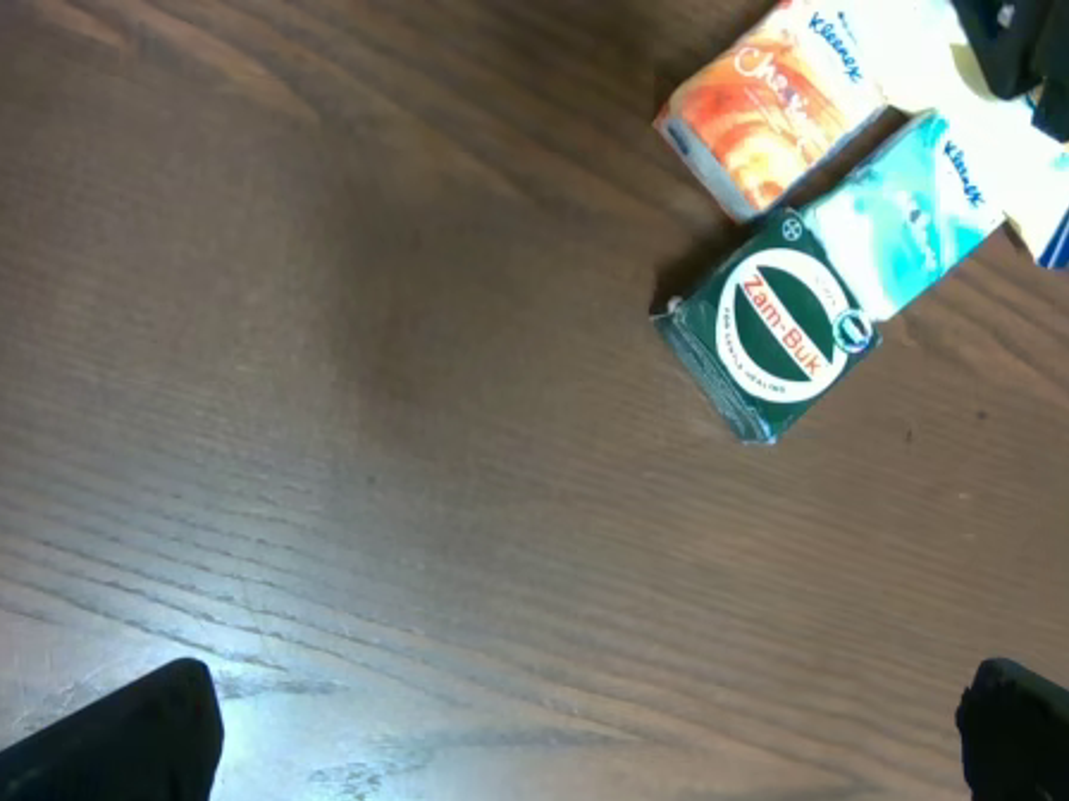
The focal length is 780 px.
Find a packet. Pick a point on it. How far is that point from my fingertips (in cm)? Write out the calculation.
Where the fingertips would meet: pixel (575, 705), depth ≈ 9.5 cm
Packet: pixel (759, 118), depth ≈ 27.5 cm
Ahead = object depth − fingertip depth = 27.5 − 9.5 = 18.0 cm
Right of the fingertips ≈ 6.4 cm
Down from the fingertips ≈ -14.5 cm
Straight-line distance = √(ahead² + right² + down²) = √(18.0² + 6.4² + (-14.5)²) = 24.0 cm
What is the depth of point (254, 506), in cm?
25.7
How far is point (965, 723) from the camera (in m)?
0.096
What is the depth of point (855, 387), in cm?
31.8
